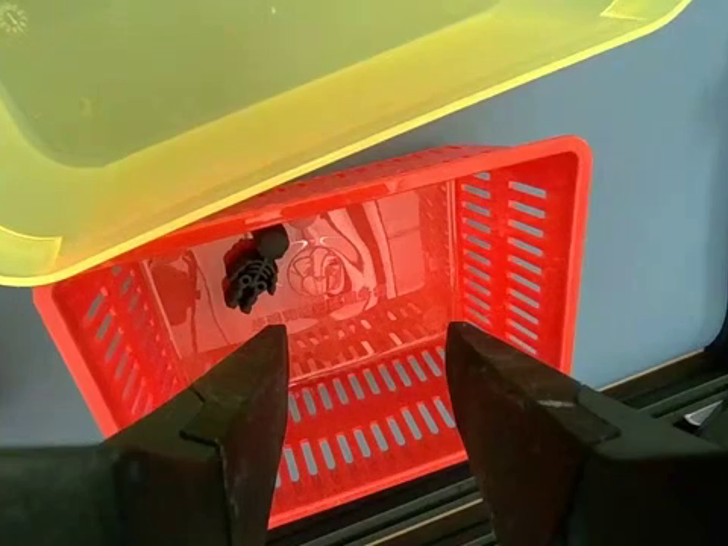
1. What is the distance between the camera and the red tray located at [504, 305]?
Roughly 19.8 centimetres.
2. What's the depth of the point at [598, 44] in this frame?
The point at [598, 44] sits about 12.0 centimetres away.
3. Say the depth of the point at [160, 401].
Looks like 16.5 centimetres.
